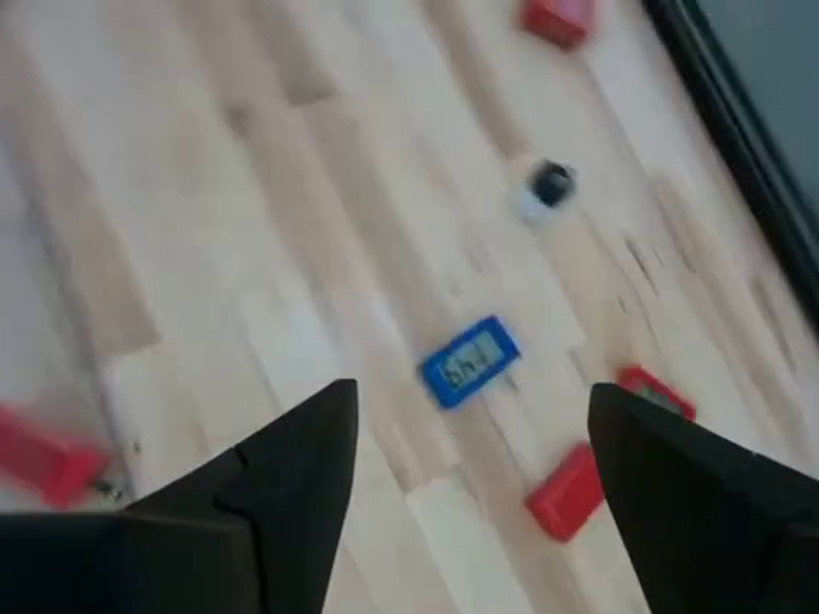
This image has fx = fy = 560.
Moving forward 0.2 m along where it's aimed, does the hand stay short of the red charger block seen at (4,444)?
nope
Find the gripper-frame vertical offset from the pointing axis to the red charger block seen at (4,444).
Shift 0.084 m down.
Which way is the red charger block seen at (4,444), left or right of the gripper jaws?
Hmm, left.
